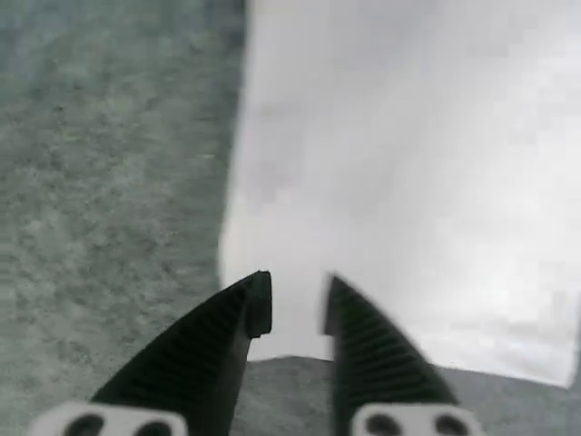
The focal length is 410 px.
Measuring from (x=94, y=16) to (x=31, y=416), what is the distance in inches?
8.42

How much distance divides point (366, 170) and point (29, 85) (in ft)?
0.43

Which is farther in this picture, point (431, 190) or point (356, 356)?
point (431, 190)

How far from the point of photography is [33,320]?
0.20m

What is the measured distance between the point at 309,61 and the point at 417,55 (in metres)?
0.04

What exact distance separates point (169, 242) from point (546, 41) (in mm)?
165

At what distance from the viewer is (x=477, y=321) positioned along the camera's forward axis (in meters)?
0.19

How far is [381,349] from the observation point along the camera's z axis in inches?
3.82

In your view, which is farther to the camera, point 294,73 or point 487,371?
point 487,371

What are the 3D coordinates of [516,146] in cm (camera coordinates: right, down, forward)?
(8.4, -2.8, 15.9)

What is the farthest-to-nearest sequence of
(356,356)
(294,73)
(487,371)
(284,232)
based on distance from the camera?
(487,371), (284,232), (294,73), (356,356)

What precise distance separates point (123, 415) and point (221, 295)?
4.6cm

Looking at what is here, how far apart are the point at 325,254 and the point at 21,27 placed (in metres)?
0.14

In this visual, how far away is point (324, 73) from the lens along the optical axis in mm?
148

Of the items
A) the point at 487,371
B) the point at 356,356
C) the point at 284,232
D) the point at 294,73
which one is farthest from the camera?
the point at 487,371

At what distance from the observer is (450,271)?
18.2 cm

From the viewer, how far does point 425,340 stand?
197 mm

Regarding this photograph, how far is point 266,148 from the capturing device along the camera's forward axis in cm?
16.1

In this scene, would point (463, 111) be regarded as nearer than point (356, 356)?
No

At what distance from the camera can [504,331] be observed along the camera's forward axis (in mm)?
196

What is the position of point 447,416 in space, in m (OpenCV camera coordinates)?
(0.027, 0.037, 0.076)

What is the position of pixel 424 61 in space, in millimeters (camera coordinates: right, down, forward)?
(45, -56, 146)

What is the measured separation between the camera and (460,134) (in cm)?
15.7
